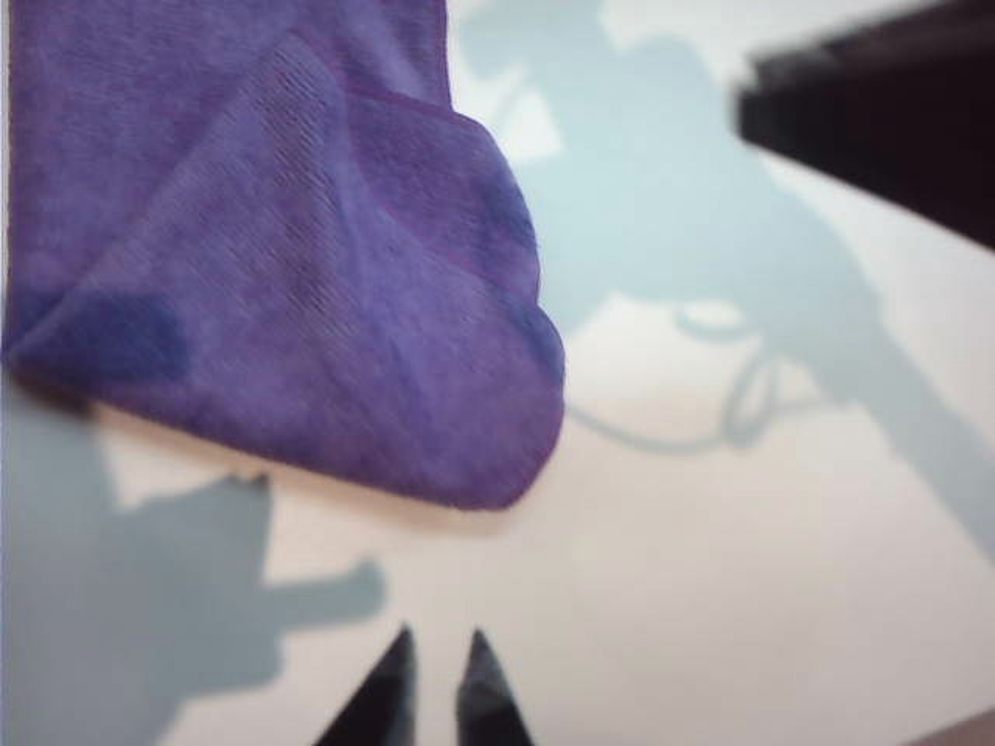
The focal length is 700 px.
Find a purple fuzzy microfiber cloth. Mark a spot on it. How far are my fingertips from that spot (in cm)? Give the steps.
Where the fingertips would meet: at (441, 657), depth ≈ 9.5 cm
Purple fuzzy microfiber cloth: at (274, 260), depth ≈ 22.8 cm
Ahead = object depth - fingertip depth = 22.8 - 9.5 = 13.3 cm
Right of the fingertips ≈ -6.7 cm
Down from the fingertips ≈ -7.5 cm
Straight-line distance = √(ahead² + right² + down²) = √(13.3² + (-6.7)² + (-7.5)²) = 16.7 cm
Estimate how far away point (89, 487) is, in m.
0.221
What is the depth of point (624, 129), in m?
0.331
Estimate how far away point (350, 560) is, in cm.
25.1
